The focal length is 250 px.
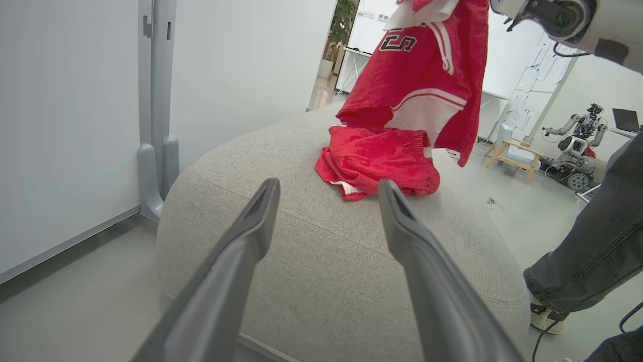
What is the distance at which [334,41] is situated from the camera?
4.02m

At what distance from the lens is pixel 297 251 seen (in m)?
0.30

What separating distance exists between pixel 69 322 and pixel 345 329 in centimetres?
47.9

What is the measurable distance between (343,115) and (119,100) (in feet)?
1.39

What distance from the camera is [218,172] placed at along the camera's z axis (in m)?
0.34

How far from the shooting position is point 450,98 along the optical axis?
1.187 feet

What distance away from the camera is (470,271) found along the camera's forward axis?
0.30 meters

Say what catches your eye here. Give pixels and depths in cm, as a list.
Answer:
- large light grey upholstered seat (311, 242): 29.9 cm

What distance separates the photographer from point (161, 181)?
605 millimetres

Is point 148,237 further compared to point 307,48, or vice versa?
point 307,48

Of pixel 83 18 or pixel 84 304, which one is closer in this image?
pixel 83 18

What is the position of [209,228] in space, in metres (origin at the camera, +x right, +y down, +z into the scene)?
(-0.149, 0.072, 0.320)

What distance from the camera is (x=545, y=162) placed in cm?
259.5

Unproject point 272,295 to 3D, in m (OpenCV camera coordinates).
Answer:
(-0.065, 0.159, 0.314)

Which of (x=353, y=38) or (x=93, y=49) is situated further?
(x=353, y=38)

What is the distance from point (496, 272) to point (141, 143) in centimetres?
68.6

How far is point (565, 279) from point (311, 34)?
128.4 cm

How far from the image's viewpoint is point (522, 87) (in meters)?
2.93
